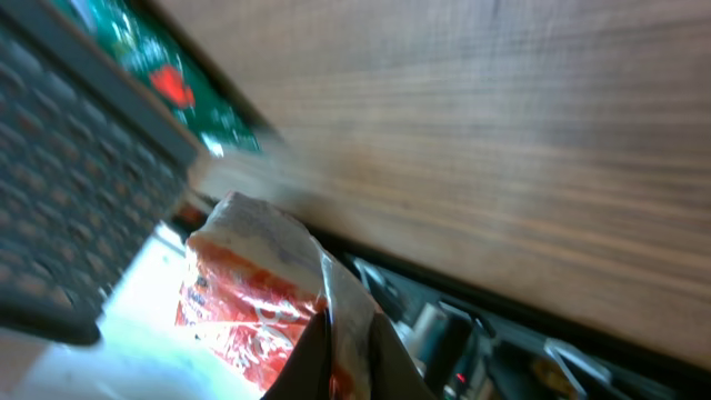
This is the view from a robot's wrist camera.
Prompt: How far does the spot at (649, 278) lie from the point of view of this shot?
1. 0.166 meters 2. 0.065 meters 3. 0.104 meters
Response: 1. 0.166 meters

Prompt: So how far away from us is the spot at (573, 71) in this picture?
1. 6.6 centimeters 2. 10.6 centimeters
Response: 2. 10.6 centimeters

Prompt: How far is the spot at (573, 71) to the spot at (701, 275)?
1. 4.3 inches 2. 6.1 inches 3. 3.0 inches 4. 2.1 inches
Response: 1. 4.3 inches

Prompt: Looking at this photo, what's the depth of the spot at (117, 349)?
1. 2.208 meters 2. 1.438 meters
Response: 1. 2.208 meters

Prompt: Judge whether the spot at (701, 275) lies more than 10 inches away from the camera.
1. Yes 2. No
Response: 2. No

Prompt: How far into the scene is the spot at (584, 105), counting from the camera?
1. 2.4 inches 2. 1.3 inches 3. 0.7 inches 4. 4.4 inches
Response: 4. 4.4 inches

